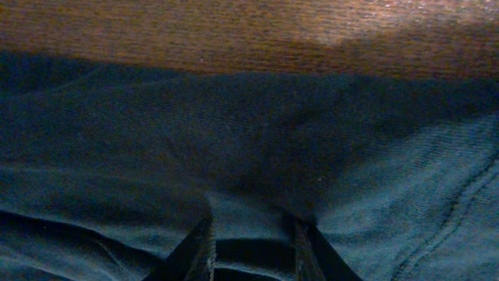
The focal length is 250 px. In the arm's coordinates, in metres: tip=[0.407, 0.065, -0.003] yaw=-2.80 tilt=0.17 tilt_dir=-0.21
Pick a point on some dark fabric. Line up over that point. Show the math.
Dark fabric: pixel (143, 149)
Where the gripper would land: (247, 229)
Gap right in the image ≈ -0.037 m
Gap up in the image ≈ 0.031 m
Image right, in the arm's axes = (cos(yaw), sin(yaw)) = (cos(-2.80), sin(-2.80)) = (-0.942, -0.335)
Image up, in the arm's axes = (-sin(yaw), cos(yaw)) = (0.335, -0.942)
Move = gap right · image right + gap up · image up = -0.037 · (-0.942, -0.335) + 0.031 · (0.335, -0.942) = (0.045, -0.017) m
Target = tip + move = (0.407, 0.065) + (0.045, -0.017) = (0.452, 0.048) m
Length of the move = √(0.045² + (-0.017)²) = 0.048 m
Lined up before the move (within 0.02 m)? 0.048 ≥ 0.02, so no
